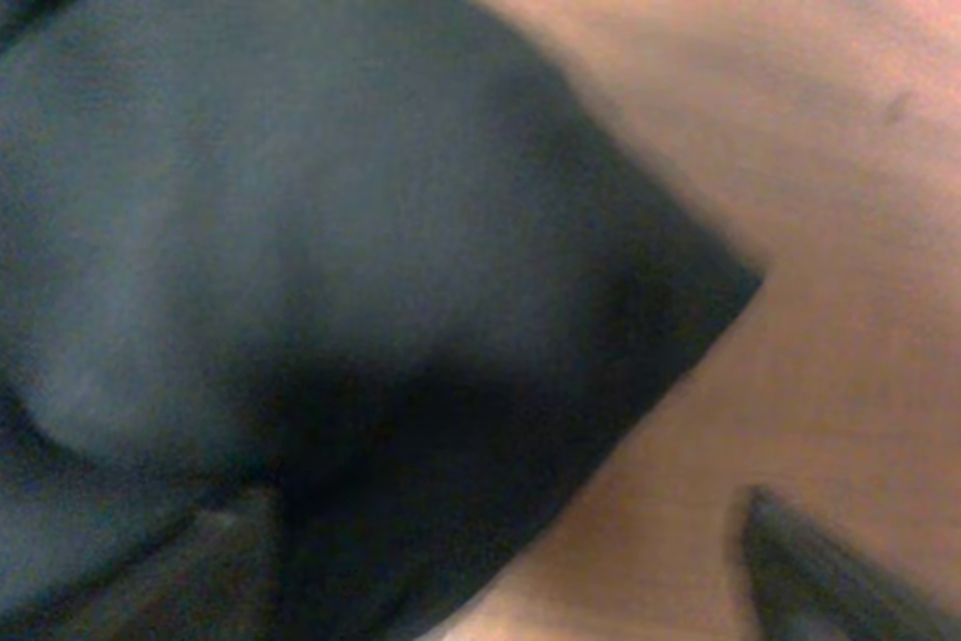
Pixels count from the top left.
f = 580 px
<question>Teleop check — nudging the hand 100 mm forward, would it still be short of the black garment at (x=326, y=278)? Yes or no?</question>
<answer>No.</answer>
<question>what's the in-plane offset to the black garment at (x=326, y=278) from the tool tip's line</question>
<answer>40 mm to the left, 26 mm up.</answer>
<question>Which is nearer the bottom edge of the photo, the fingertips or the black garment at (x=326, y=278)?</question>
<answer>The fingertips.</answer>
